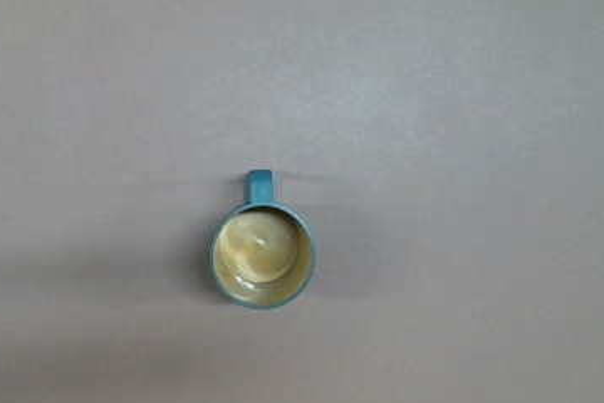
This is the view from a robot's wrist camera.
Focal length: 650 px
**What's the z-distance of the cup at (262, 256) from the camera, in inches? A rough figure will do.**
23 in

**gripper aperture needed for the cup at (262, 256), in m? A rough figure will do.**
0.09 m

